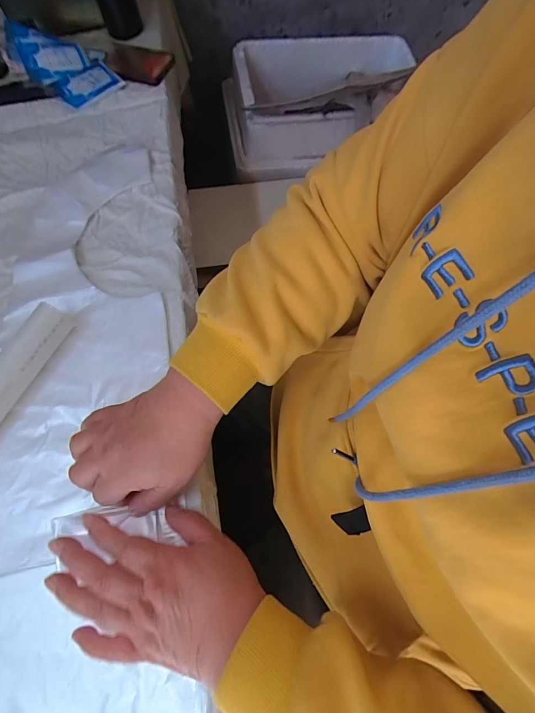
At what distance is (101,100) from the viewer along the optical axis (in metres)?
0.533

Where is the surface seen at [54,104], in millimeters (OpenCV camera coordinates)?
(-314, -371, 533)

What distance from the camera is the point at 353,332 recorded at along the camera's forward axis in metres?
0.379

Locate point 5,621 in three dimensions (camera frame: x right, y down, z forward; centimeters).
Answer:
(-22.2, 22.5, 28.6)

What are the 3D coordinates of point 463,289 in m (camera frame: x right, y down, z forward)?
(0.101, -0.034, 0.177)

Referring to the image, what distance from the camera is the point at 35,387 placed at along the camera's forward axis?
37.1 cm

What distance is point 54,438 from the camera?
1.132ft

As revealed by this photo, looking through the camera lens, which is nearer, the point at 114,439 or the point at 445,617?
the point at 445,617

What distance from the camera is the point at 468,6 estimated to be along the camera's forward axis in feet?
2.830

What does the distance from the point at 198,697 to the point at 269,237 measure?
37.2cm

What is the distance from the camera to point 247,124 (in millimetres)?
732

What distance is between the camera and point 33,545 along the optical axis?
30.6cm

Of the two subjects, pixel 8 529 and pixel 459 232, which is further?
pixel 8 529

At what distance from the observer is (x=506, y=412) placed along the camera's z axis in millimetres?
160

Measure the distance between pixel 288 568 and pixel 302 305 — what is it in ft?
1.286

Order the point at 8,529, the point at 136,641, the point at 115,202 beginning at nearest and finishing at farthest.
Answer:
the point at 136,641, the point at 8,529, the point at 115,202

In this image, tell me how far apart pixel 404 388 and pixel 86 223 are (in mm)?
445

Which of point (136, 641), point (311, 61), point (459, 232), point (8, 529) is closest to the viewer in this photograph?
point (459, 232)

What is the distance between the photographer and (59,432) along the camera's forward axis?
0.346 m

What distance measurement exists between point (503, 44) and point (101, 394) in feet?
1.285

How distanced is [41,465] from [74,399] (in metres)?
0.069

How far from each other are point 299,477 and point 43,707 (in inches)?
10.61

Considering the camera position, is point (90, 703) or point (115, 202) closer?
point (90, 703)
